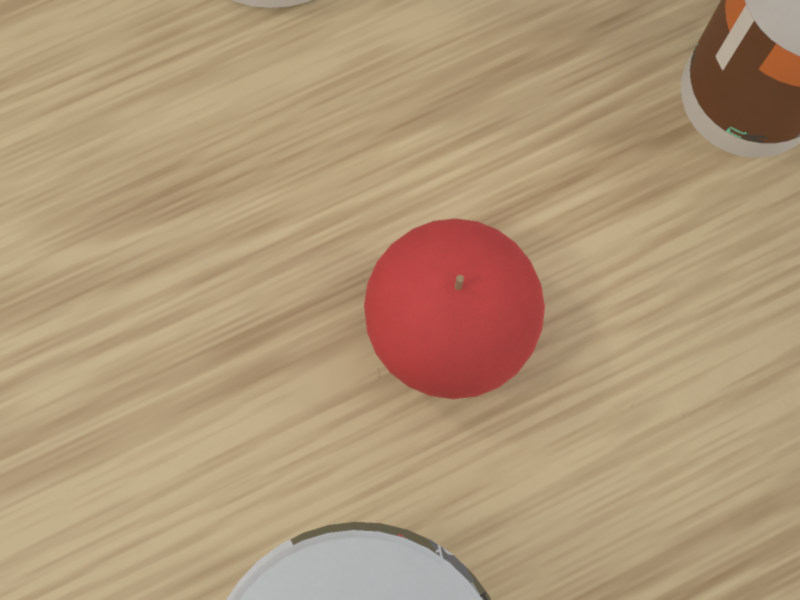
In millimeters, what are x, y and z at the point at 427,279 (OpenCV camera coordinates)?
(9, -7, 385)

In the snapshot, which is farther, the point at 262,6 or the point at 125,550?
the point at 262,6

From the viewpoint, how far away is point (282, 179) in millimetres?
457

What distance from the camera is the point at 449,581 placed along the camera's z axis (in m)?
0.273

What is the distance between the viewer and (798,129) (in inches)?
17.13

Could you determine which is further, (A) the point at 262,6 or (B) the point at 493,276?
(A) the point at 262,6

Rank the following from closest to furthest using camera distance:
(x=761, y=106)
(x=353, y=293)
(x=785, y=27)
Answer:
(x=785, y=27) → (x=761, y=106) → (x=353, y=293)

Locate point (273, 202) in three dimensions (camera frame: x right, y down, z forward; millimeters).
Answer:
(-51, -40, 455)

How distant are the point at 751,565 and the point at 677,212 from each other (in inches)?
5.53

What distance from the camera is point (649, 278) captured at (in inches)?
17.60

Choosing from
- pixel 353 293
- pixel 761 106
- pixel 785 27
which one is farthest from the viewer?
pixel 353 293

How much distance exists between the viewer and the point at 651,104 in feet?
1.530

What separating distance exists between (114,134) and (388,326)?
0.155 m

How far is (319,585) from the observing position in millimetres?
272

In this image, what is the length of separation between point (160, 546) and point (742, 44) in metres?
0.280

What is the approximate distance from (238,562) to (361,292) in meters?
0.114

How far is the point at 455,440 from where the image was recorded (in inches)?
16.94

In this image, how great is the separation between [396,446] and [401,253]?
80 millimetres

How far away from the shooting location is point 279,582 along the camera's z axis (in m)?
0.272

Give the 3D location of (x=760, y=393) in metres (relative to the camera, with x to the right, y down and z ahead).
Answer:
(0.140, 0.036, 0.435)

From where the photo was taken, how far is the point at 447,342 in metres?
0.382

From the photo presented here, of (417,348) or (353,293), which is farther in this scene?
(353,293)

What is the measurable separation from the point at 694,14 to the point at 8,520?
1.133 ft
